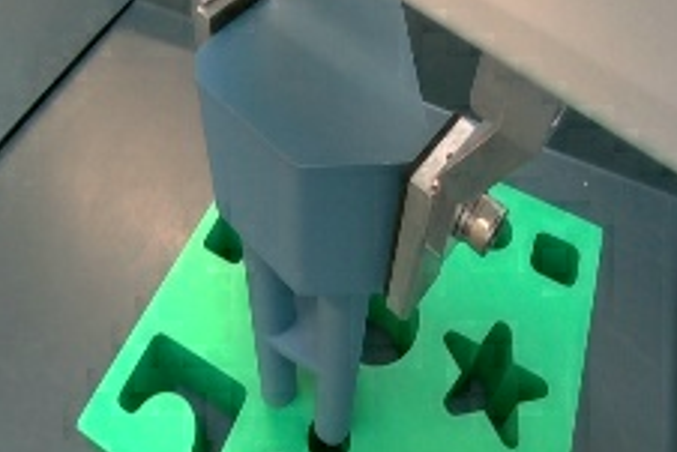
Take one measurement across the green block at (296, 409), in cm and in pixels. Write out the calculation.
Real size ≈ 24.2 cm
Endpoints: (102, 381), (571, 451)
Apparent size = √((571 − 102)² + (451 − 381)²) = 474 px
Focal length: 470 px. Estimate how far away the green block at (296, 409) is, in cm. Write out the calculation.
Depth = focal length × real size ÷ apparent size = 470 × 24.2 ÷ 474 = 24.0 cm
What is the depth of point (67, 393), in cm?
30.2
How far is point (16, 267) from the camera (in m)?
0.347
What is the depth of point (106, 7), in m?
0.476
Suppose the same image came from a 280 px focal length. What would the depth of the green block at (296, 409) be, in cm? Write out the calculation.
Depth = focal length × real size ÷ apparent size = 280 × 24.2 ÷ 474 = 14.3 cm
